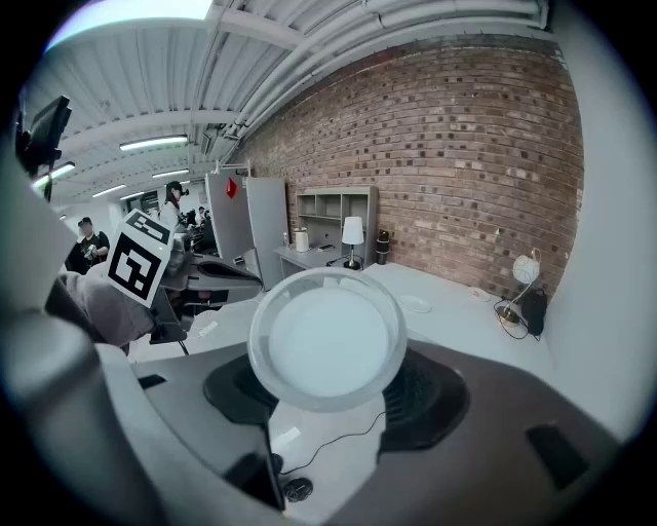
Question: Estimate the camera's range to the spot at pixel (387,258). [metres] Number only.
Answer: 1.24

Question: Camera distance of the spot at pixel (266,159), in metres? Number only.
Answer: 2.06

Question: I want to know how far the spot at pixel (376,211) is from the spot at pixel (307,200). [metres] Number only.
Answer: 0.81

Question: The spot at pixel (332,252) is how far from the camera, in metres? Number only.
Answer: 1.46

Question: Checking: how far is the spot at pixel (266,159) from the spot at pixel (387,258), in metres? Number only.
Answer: 2.31

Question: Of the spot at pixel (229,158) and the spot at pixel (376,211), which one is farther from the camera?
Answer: spot at pixel (229,158)

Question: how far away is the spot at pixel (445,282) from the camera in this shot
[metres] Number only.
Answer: 0.92

